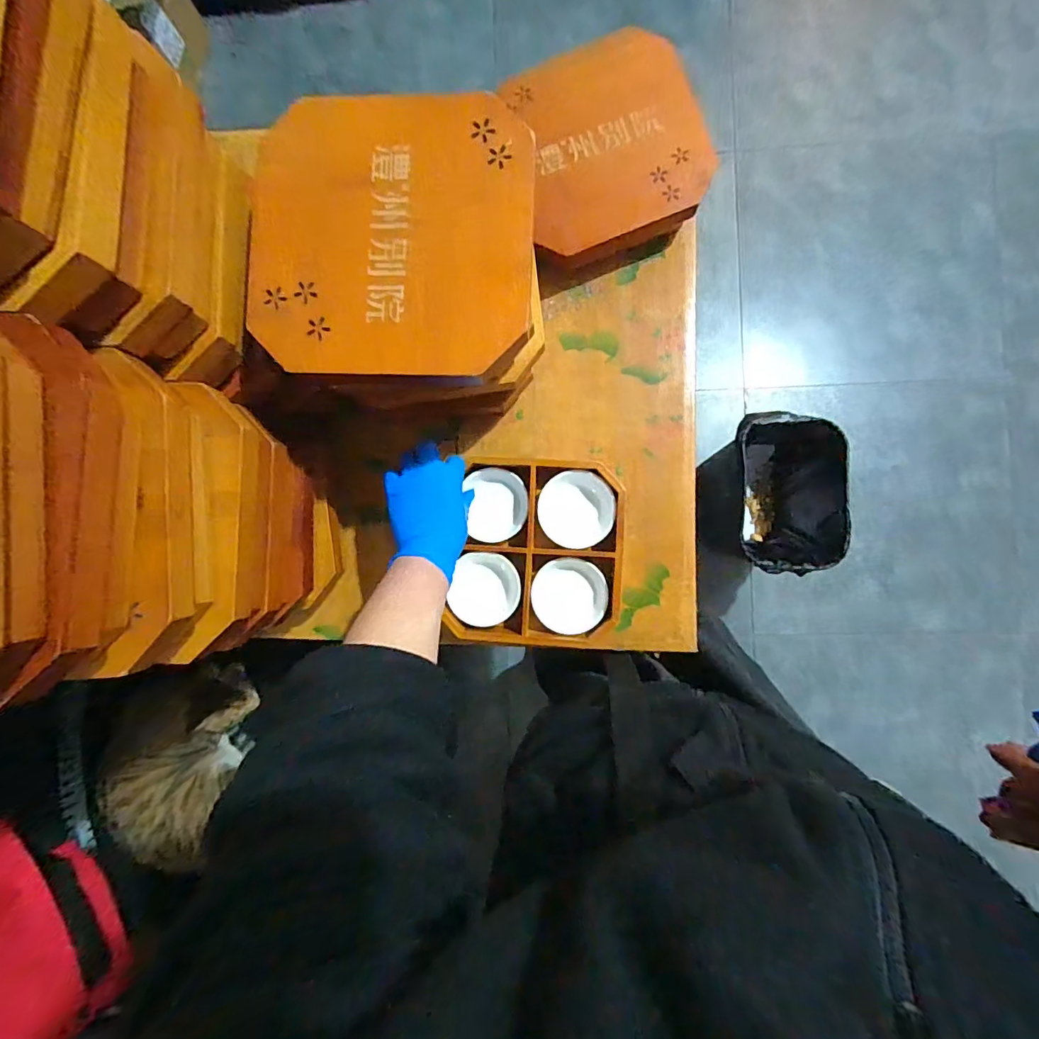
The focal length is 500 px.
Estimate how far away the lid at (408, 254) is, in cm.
39.2
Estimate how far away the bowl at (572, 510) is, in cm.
57.5
